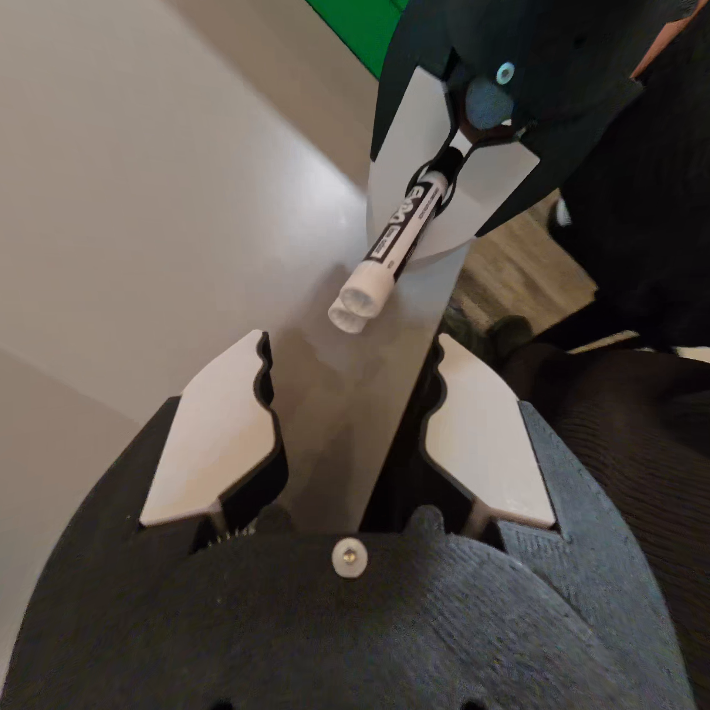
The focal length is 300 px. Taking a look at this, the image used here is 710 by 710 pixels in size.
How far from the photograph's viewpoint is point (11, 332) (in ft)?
0.392

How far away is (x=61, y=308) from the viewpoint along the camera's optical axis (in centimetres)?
12.9

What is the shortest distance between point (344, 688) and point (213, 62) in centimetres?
31.3

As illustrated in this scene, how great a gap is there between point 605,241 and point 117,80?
368mm

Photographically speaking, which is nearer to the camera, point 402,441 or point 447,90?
point 447,90

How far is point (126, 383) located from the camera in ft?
0.433

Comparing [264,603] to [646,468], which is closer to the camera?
[264,603]

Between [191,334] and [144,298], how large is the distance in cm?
2.7

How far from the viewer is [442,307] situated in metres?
0.244

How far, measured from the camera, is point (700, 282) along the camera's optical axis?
23.8cm

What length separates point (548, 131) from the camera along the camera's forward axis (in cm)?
12.2

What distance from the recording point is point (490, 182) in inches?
5.52

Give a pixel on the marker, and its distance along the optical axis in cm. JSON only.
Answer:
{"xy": [399, 230], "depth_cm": 13.2}

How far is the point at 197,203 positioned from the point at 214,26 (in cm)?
15.9

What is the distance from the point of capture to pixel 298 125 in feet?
0.746

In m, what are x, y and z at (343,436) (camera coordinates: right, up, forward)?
(-0.007, -0.047, 0.173)

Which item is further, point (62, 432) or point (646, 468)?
point (646, 468)

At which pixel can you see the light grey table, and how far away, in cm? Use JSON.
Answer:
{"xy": [154, 192], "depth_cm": 16.2}

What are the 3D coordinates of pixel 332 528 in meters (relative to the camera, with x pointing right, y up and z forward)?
(-0.012, -0.091, 0.155)
